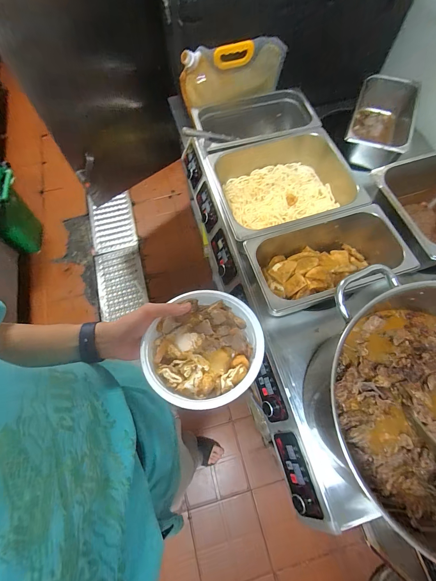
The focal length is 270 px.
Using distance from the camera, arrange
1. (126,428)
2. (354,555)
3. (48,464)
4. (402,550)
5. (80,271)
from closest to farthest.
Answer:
(48,464) → (126,428) → (402,550) → (354,555) → (80,271)

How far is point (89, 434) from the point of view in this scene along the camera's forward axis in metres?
0.30

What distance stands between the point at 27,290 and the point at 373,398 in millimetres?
1904

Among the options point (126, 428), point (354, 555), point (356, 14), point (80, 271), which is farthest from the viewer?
point (80, 271)

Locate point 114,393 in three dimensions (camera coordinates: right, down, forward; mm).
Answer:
(-148, 147, 386)

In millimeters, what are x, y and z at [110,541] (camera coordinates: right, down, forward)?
(-103, 240, 258)

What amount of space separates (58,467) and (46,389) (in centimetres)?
7.0

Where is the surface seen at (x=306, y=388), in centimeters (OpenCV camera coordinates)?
(19.1, 21.1, 58.4)

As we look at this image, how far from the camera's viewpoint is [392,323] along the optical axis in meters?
0.51

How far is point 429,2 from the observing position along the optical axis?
0.78m

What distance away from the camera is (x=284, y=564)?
1117mm

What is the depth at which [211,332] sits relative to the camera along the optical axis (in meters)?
0.40

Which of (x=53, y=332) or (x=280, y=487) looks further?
(x=280, y=487)

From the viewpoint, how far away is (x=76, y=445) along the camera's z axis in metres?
0.26

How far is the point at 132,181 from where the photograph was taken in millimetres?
1633

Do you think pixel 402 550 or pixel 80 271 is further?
pixel 80 271

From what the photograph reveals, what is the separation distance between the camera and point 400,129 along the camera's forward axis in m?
0.93

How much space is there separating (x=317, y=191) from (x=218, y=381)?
0.59 meters

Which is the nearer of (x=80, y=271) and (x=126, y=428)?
(x=126, y=428)

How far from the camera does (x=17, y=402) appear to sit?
22.2cm

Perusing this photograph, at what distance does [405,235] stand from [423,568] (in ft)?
3.45

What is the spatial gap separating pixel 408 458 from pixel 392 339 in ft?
0.63

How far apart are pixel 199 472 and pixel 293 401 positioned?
0.92m
